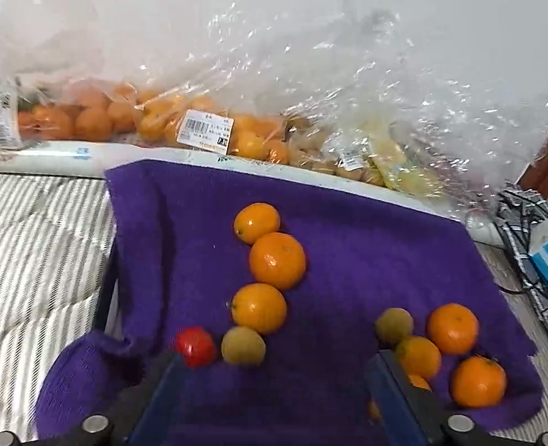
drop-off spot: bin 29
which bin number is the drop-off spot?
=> it's bin 29.
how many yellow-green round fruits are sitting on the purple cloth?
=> there are two of them.
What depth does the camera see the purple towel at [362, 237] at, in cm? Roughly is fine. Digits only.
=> 32
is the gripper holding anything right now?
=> no, its fingers are open with nothing gripped between them.
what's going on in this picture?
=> an open gripper is over a purple cloth with orange, red and yellow-green fruits on it, and there are clear plastic bags of more fruit behind.
